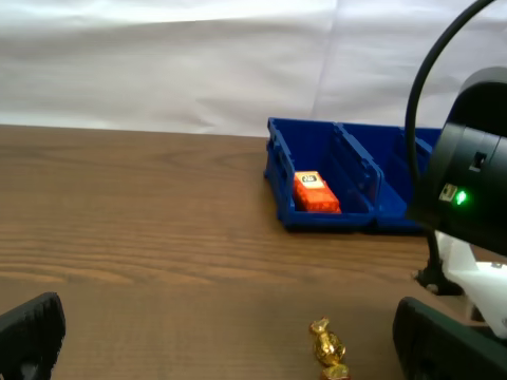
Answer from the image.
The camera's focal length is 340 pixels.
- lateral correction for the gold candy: right
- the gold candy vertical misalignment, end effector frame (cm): down by 15.3
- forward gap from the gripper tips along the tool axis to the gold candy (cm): 11.5
